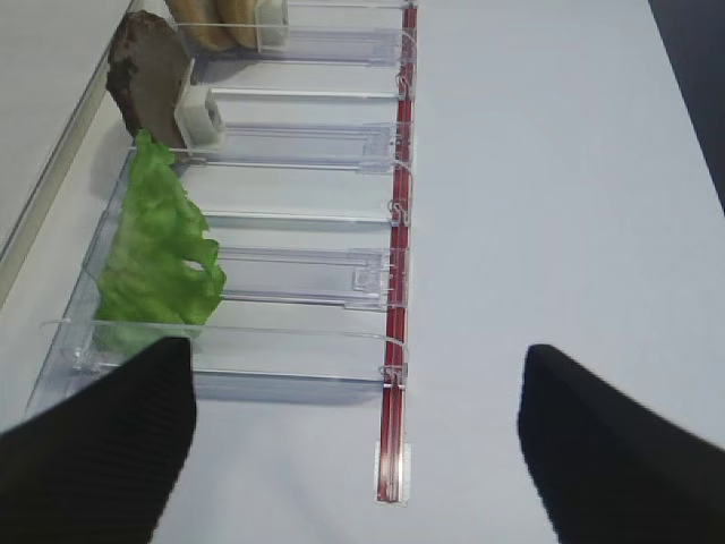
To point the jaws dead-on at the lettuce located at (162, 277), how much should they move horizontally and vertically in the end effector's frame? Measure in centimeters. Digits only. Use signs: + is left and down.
9.8, 4.2
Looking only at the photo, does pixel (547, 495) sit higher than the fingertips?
no
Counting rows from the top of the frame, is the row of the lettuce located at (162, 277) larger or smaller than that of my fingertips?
smaller
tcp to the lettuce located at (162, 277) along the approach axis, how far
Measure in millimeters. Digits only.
146
